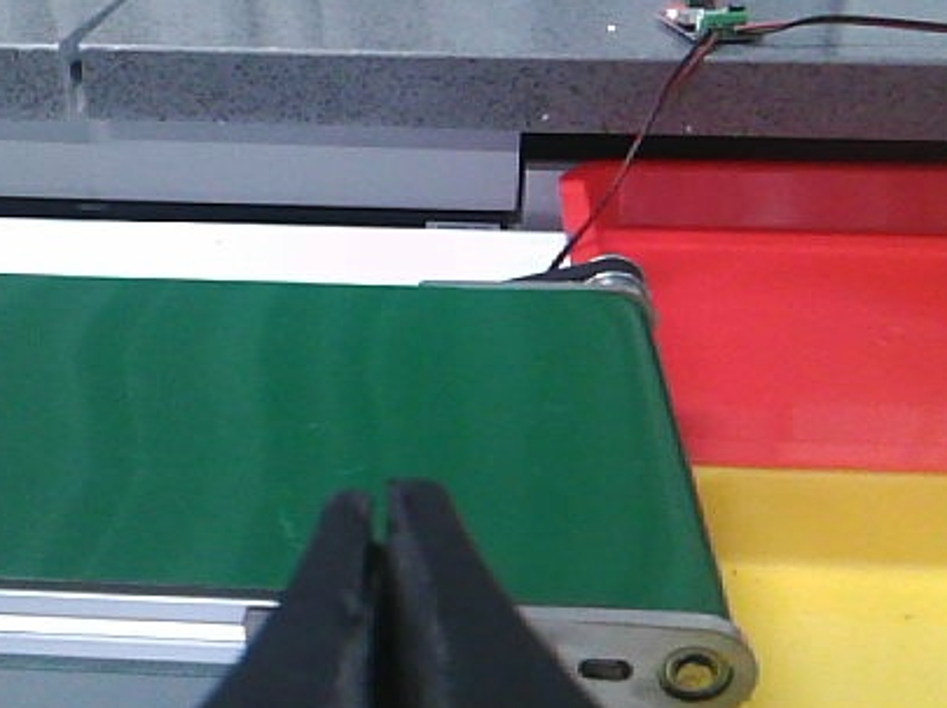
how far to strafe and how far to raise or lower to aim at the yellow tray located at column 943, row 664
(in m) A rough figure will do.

0.16 right, then 0.15 down

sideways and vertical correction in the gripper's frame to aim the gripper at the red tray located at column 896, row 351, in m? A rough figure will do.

0.21 right, then 0.13 down

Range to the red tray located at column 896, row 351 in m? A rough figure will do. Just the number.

0.49

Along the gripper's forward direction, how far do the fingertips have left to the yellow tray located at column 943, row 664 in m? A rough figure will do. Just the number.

0.17

